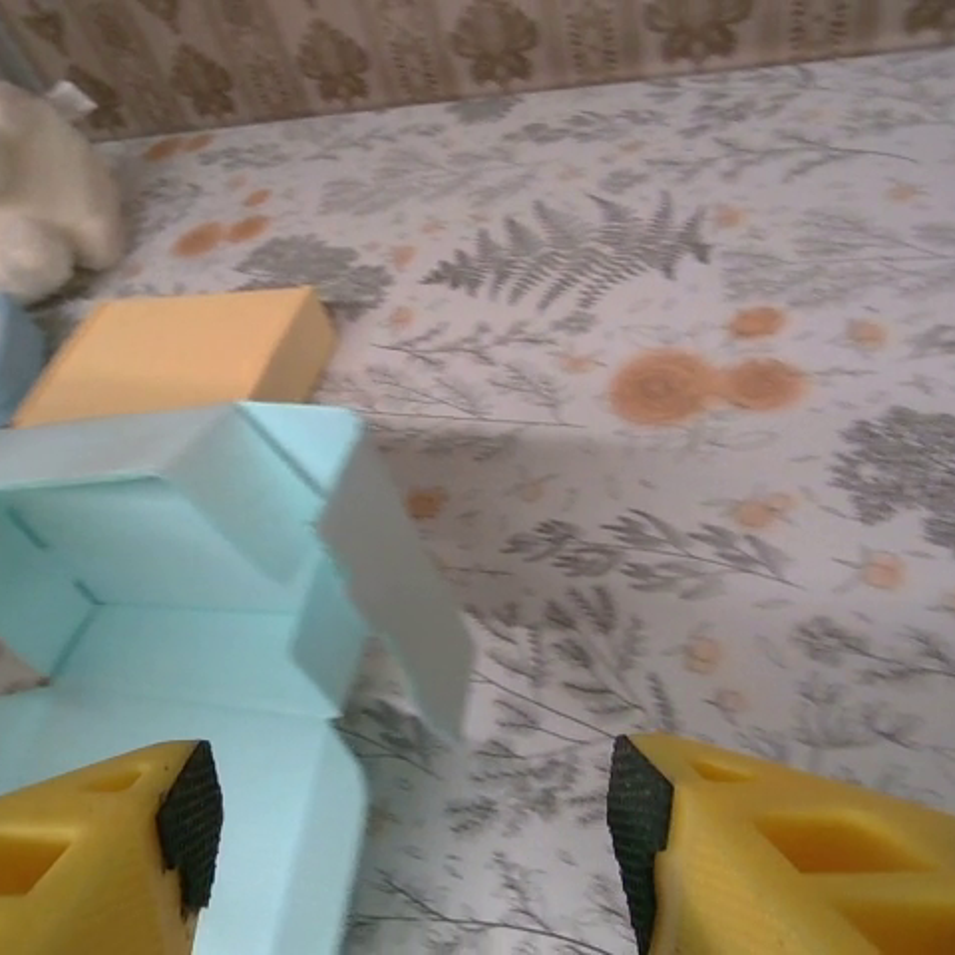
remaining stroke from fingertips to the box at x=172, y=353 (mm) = 333
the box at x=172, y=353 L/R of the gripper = left
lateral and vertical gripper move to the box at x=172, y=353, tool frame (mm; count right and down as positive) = [-123, 43]
